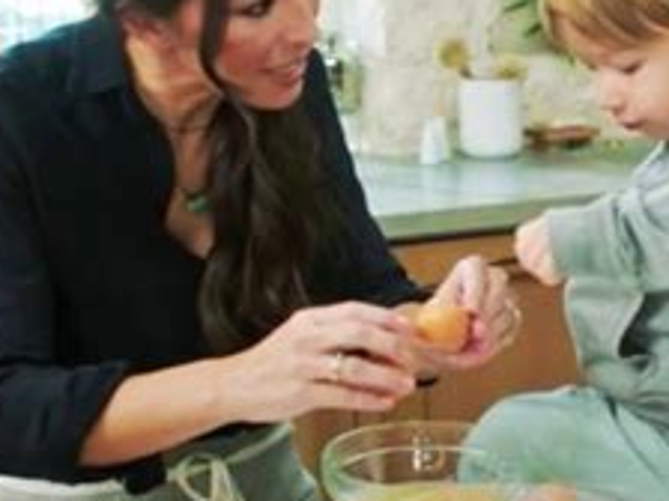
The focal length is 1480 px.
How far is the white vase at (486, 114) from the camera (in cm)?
300.2
